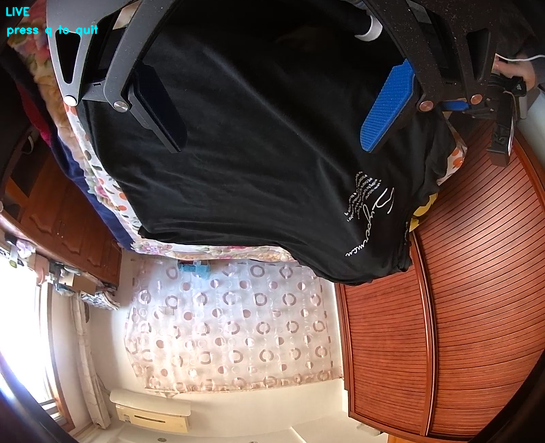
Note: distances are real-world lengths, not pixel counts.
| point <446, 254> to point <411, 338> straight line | 489 mm |
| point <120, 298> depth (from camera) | 1547 mm |
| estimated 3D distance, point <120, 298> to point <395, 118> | 2324 mm |
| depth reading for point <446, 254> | 761 mm |
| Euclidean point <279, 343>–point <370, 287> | 1247 mm |
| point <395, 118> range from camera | 78 mm |
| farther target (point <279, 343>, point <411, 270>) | point <279, 343> |
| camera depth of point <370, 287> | 1200 mm |
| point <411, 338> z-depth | 808 mm |
